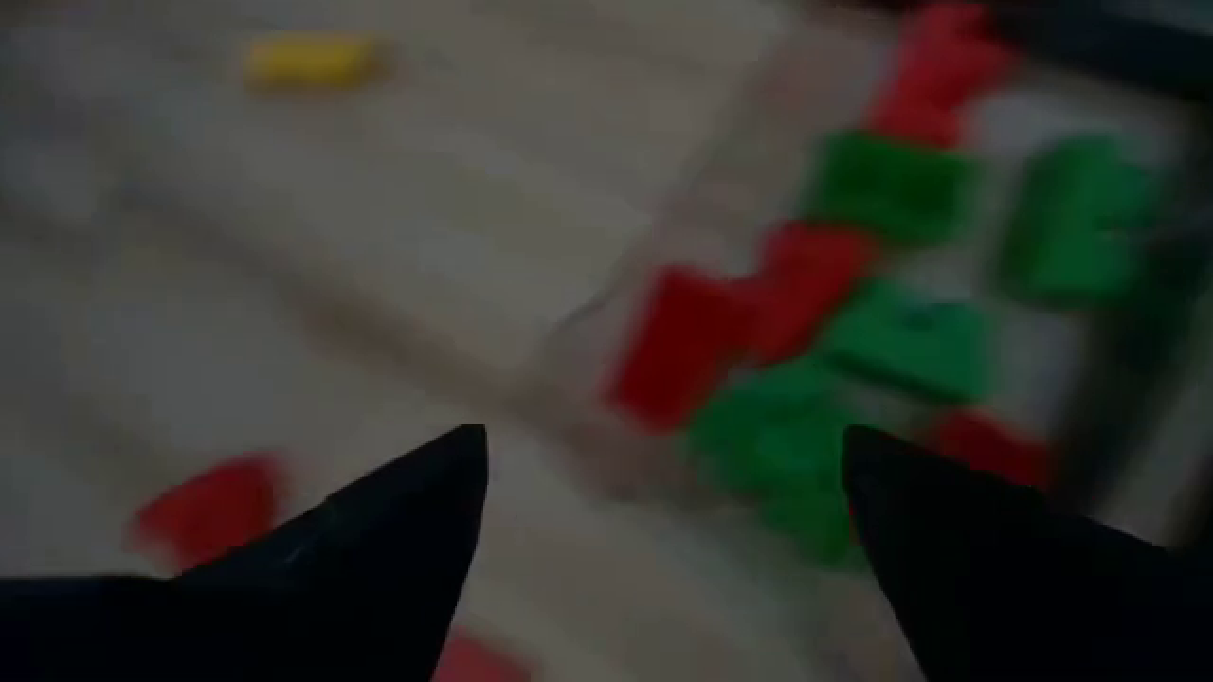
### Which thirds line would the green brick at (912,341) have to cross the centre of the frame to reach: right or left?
Left.

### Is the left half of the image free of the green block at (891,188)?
Yes.

